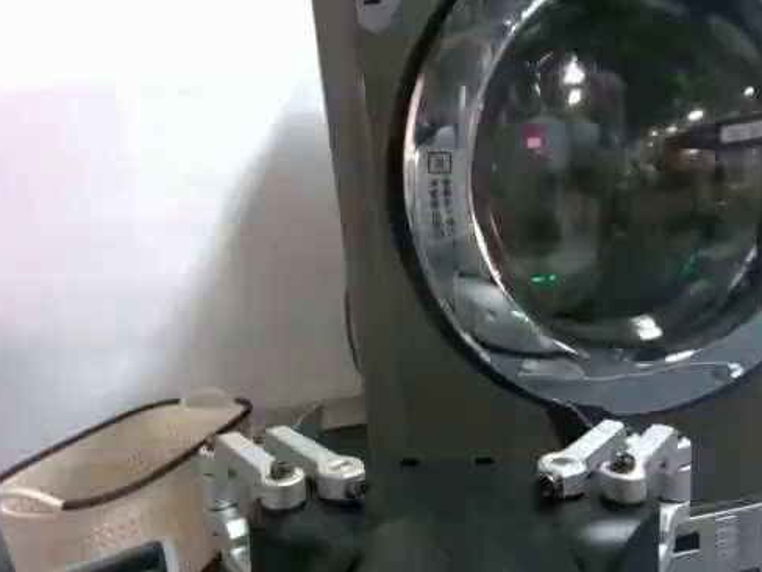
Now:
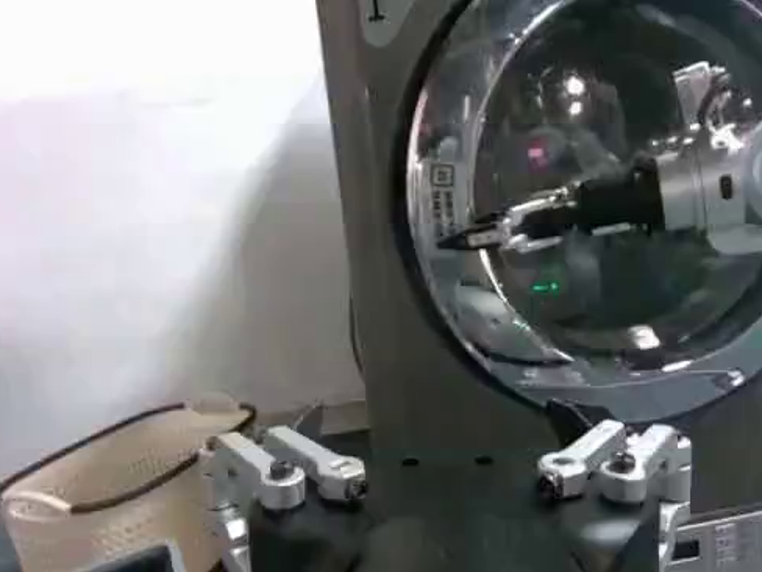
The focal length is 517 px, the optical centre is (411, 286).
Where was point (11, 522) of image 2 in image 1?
[2, 519]
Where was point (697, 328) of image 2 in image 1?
[697, 319]
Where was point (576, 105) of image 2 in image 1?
[576, 93]
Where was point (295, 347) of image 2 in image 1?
[291, 343]
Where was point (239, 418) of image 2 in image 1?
[234, 412]
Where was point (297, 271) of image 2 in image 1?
[292, 265]
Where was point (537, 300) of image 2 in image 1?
[535, 292]
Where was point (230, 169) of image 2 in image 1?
[223, 163]
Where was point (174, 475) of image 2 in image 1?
[168, 471]
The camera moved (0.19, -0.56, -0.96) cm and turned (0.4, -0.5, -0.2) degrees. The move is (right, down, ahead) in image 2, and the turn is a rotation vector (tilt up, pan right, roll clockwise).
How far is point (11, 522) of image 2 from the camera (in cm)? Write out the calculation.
In image 1: (2, 519)
Lens distortion: small
With the camera's turn undone = (2, 519) rotated by (-0.4, 0.5, 0.2) degrees = (7, 520)
Shift in x = 7 − 11 = -4 px, too small to triangulate
Depth by eye ≈ 77.0 cm
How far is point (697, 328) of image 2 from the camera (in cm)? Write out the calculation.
In image 1: (697, 319)
Lens distortion: small
With the camera's turn undone = (697, 319) rotated by (-0.4, 0.5, 0.2) degrees = (703, 324)
Shift in x = 703 − 697 = 6 px, too small to triangulate
Depth by eye ≈ 59.6 cm
